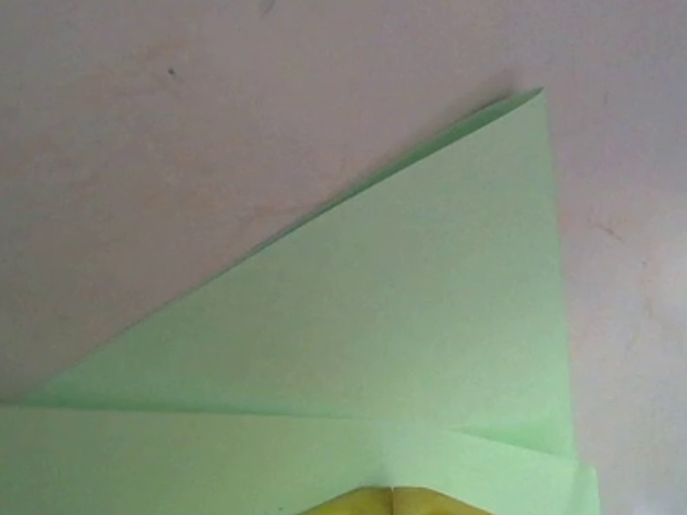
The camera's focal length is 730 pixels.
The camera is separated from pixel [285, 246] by 2.9 inches.
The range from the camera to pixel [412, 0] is 3.0 inches.
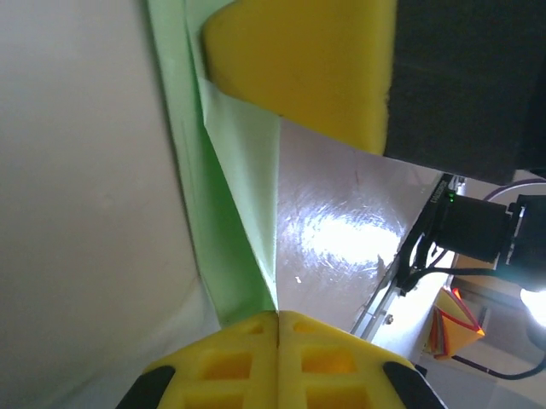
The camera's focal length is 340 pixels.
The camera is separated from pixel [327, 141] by 5.3 inches.
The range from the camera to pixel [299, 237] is 5.4 inches.
